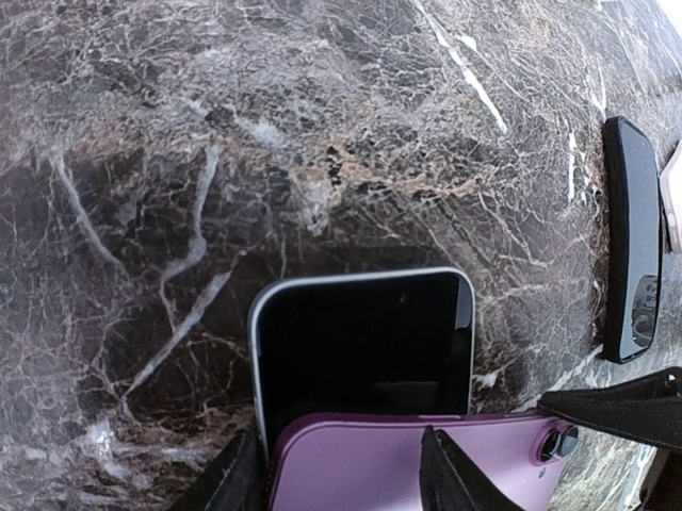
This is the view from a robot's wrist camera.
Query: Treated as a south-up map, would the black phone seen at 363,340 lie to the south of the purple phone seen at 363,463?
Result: Yes
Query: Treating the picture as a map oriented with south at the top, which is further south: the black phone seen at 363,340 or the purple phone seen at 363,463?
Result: The black phone
